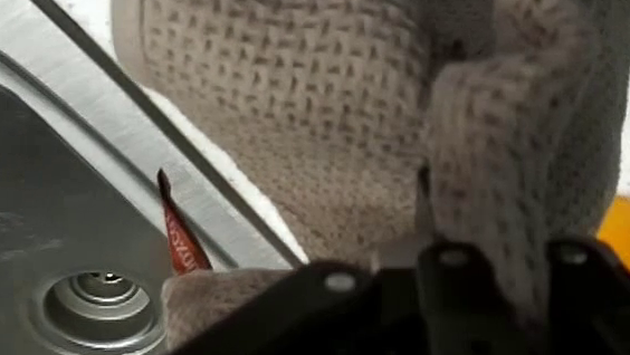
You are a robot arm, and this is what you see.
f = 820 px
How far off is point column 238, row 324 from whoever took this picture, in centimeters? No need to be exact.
~11 centimeters
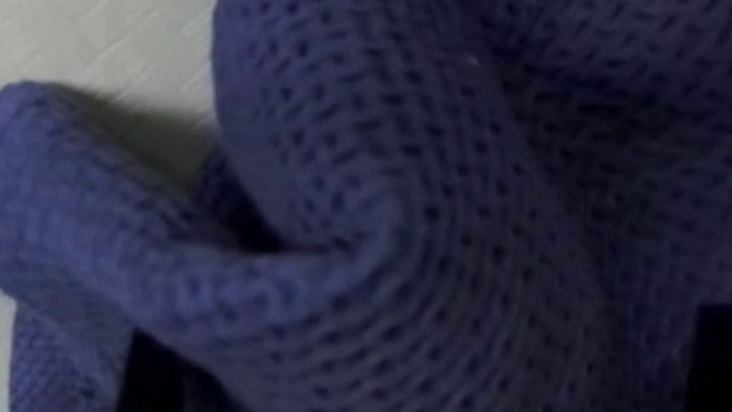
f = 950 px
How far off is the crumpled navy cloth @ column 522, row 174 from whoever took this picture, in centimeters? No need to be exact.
~13 centimeters
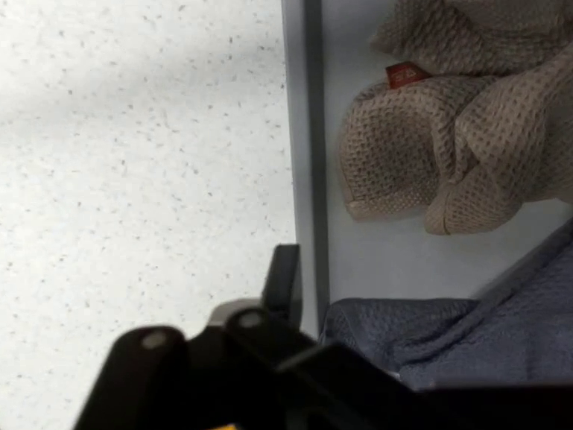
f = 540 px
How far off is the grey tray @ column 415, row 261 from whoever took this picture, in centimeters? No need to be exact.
~36 centimeters
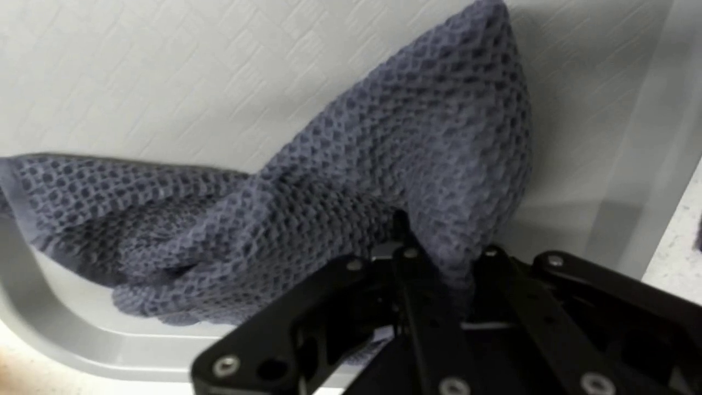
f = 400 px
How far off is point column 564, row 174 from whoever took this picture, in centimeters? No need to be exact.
~17 centimeters
